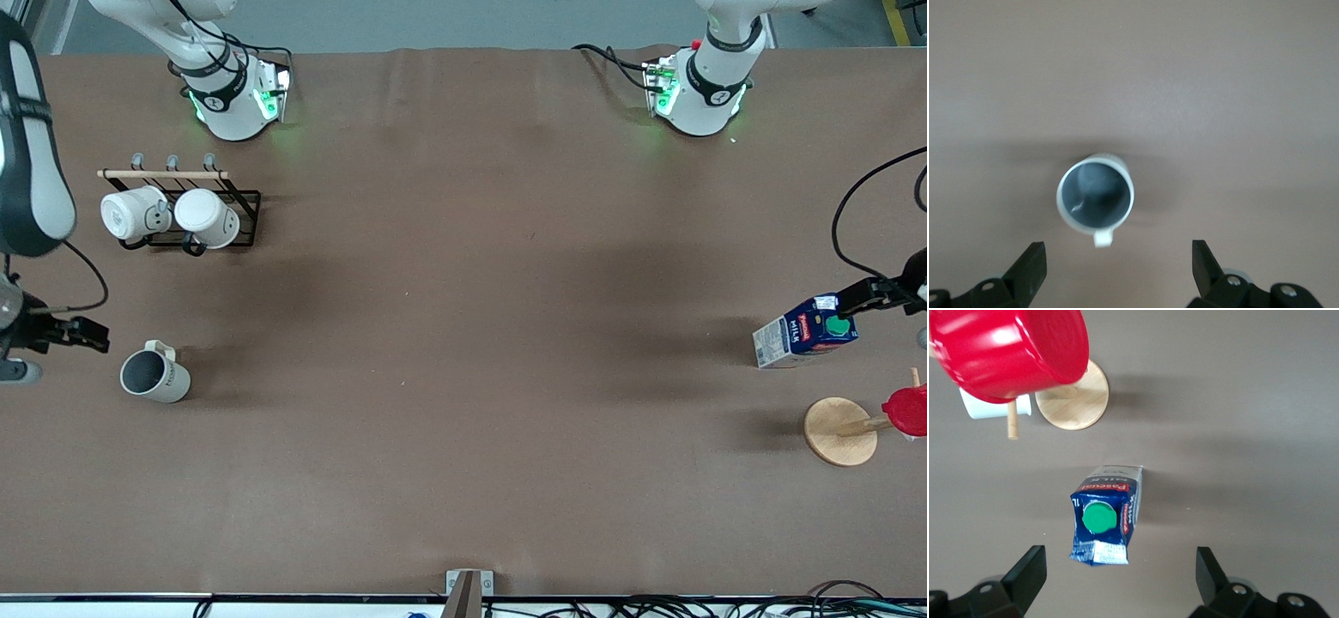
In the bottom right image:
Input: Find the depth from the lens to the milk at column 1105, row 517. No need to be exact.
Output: 27 cm.
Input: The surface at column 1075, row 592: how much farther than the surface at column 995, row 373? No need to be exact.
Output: 35 cm.
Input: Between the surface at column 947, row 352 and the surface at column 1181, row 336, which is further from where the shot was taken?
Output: The surface at column 1181, row 336.
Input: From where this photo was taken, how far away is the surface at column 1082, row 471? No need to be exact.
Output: 46 cm.
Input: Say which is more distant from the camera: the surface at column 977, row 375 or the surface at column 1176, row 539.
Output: The surface at column 1176, row 539.
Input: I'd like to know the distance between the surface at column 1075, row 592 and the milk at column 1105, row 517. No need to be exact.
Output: 32 cm.
